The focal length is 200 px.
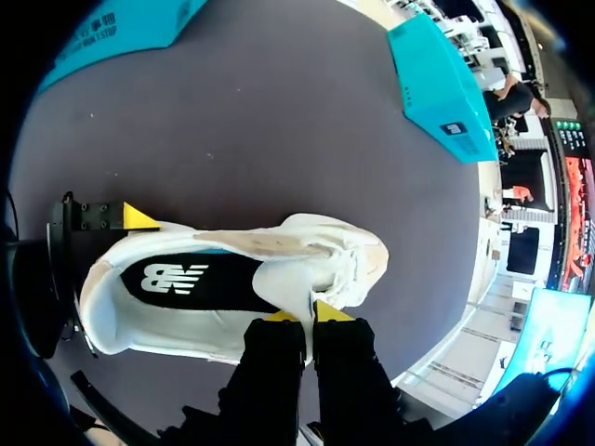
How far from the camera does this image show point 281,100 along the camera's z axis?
195 mm

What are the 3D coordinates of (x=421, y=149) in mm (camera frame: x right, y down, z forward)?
(232, -166, 337)

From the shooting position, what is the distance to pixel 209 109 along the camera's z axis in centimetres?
15.8

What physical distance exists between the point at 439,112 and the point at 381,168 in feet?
0.601

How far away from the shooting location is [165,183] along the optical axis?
147 millimetres

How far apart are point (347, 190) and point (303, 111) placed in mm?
117

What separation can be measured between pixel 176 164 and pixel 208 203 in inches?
2.09

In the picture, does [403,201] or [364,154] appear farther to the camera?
[403,201]

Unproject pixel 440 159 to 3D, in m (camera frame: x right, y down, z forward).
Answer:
(0.319, -0.171, 0.384)

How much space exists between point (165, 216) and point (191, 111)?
0.362 feet

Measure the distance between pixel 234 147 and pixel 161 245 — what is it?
0.421 ft

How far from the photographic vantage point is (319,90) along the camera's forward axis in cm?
21.7

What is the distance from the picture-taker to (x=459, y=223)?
471mm

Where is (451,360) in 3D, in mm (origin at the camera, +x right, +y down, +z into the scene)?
(2721, 2540, 2388)

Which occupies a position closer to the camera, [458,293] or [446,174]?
[446,174]

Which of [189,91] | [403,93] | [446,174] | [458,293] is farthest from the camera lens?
[458,293]

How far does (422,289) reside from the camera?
377 millimetres

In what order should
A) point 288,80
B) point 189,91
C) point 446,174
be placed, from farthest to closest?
point 446,174 > point 288,80 > point 189,91

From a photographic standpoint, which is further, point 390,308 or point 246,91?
point 390,308

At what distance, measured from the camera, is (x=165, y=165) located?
0.145m

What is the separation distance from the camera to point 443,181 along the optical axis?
39.5 cm

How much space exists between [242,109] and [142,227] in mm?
154

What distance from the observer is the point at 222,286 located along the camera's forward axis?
0.489 ft
